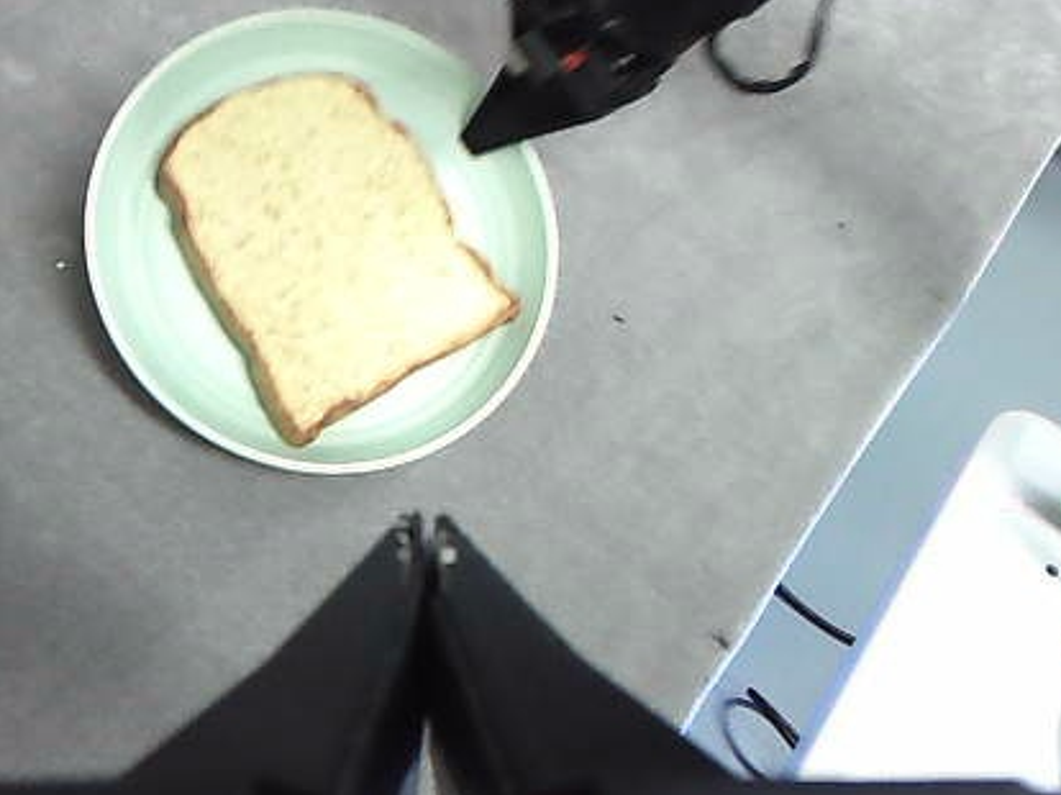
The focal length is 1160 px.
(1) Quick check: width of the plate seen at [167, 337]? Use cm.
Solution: About 21.4 cm
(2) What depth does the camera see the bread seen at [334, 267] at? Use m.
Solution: About 0.528 m
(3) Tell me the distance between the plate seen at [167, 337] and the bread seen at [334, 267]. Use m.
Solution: About 0.080 m
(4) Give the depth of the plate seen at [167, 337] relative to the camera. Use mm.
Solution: About 510 mm
